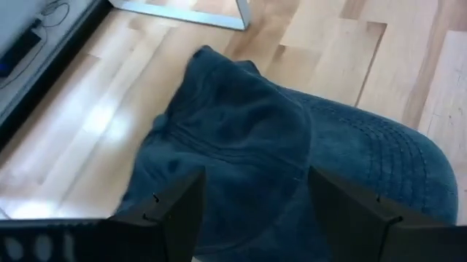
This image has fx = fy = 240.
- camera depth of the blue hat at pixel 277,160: 0.137 metres
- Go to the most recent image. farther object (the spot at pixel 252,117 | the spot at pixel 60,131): The spot at pixel 60,131
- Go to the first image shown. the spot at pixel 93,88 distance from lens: 0.294 metres
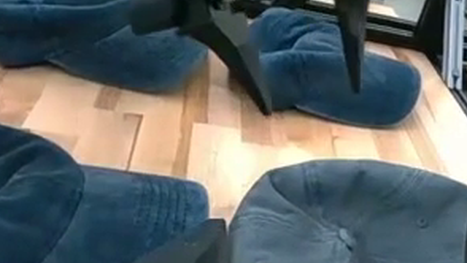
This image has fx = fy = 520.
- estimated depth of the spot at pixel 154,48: 0.511 metres
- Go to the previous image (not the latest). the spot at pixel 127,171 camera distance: 0.230 metres
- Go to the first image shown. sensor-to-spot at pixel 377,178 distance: 0.127 metres
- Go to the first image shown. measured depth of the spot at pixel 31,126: 0.300 metres
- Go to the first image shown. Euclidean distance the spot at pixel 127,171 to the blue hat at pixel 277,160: 0.162 metres
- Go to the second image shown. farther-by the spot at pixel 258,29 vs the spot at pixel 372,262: 0.278 metres
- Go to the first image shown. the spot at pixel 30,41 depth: 0.358 metres
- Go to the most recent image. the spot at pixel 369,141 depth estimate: 0.506 metres
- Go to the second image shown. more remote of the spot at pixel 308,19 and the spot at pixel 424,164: The spot at pixel 308,19
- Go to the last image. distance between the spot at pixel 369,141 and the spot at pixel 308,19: 0.185 metres
